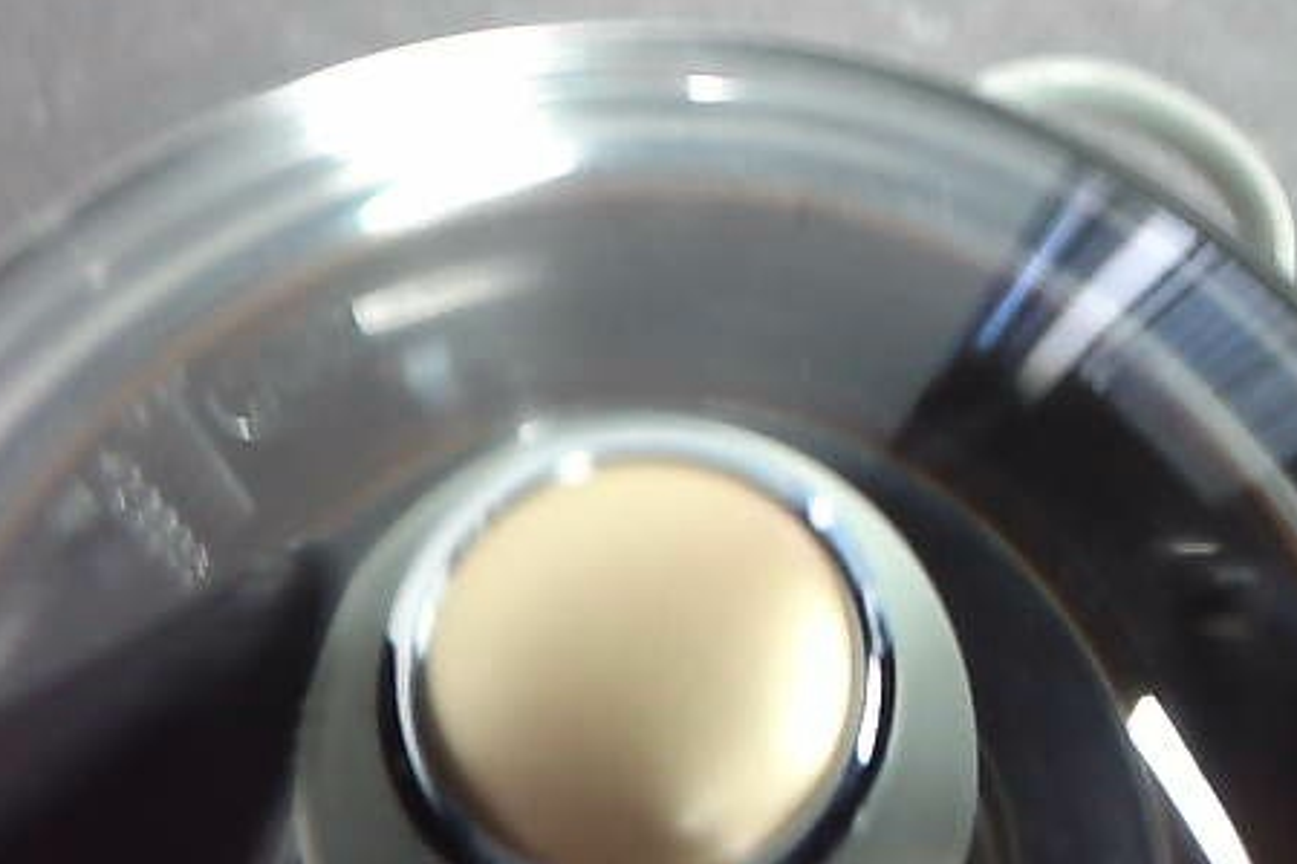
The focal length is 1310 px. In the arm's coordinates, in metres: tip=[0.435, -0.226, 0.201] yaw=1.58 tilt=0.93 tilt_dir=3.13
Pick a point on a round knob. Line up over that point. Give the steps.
Round knob: at (642, 680)
Spot straight below the gripper: (743, 578)
Error right in the picture: about -0.009 m
Error up in the picture: about -0.013 m
Picture right, in the arm's axes = (cos(yaw), sin(yaw)) = (cos(1.58), sin(1.58)) = (-0.009, 1.000)
Picture up, in the arm's axes = (-sin(yaw), cos(yaw)) = (-1.000, -0.009)
Move = error right * picture right + error up * picture up = -0.009 * (-0.009, 1.000) + (-0.013) * (-1.000, -0.009) = (0.013, -0.009) m
Target = tip + move = (0.435, -0.226) + (0.013, -0.009) = (0.448, -0.235) m
Distance to move = sqrt(0.013^2 + (-0.009)^2) = 0.016 m
Lined up to begin with (within 0.02 m)? 0.016 < 0.02, so yes
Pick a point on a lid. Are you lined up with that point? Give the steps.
Lid: at (521, 325)
Spot straight below the gripper: (743, 578)
Error right in the picture: about -0.036 m
Error up in the picture: about 0.069 m
Picture right, in the arm's axes = (cos(yaw), sin(yaw)) = (cos(1.58), sin(1.58)) = (-0.009, 1.000)
Picture up, in the arm's axes = (-sin(yaw), cos(yaw)) = (-1.000, -0.009)
Move = error right * picture right + error up * picture up = -0.036 * (-0.009, 1.000) + 0.069 * (-1.000, -0.009) = (-0.069, -0.037) m
Target = tip + move = (0.435, -0.226) + (-0.069, -0.037) = (0.366, -0.263) m
Distance to move = sqrt((-0.069)^2 + (-0.037)^2) = 0.078 m
Lined up (within 0.02 m)? 0.078 >= 0.02, so no
